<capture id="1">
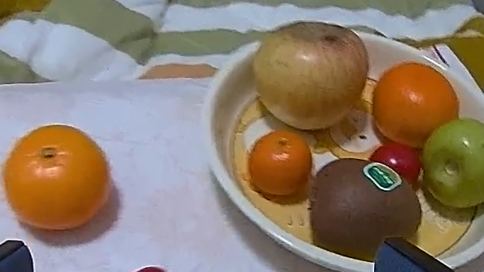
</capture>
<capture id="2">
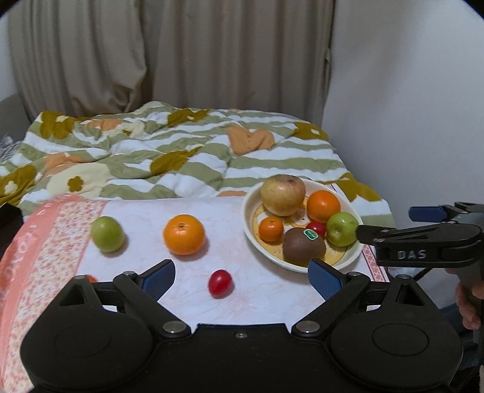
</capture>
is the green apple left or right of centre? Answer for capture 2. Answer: right
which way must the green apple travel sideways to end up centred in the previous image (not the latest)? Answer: left
